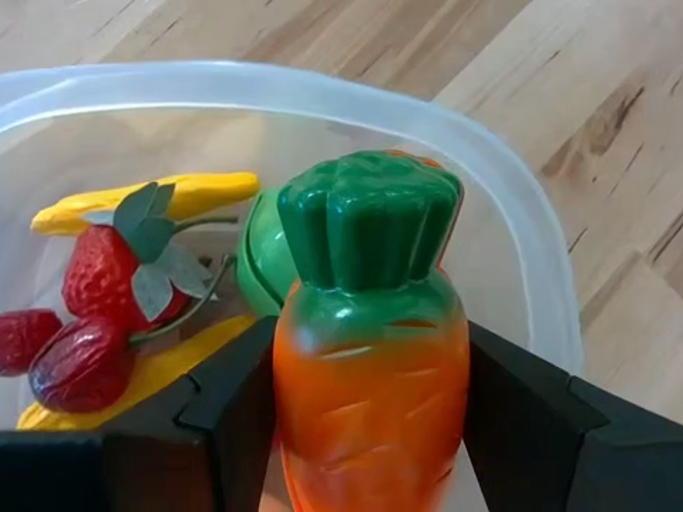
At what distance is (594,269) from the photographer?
0.522 feet

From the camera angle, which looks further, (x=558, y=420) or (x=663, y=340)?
(x=663, y=340)

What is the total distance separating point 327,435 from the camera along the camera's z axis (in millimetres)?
78

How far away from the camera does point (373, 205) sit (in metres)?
0.068

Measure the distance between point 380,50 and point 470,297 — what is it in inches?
3.48

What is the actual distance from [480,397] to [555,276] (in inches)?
3.48

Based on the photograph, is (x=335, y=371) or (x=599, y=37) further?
(x=599, y=37)

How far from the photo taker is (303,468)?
8.3 centimetres

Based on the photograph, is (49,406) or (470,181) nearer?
(49,406)

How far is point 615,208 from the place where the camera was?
6.35 inches

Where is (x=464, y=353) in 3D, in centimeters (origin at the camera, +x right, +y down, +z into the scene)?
(2.2, 1.7, 8.1)

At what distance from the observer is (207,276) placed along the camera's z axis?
12.3 centimetres

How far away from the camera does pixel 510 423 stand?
0.248 ft

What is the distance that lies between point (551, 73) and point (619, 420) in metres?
0.137

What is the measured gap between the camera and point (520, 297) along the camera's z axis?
0.512 ft

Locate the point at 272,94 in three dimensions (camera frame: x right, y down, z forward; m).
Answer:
(-0.023, -0.053, 0.151)

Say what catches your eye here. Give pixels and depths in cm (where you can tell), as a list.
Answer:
- clear round tupperware (518, 185)
- orange carrot (367, 361): 7.5 cm
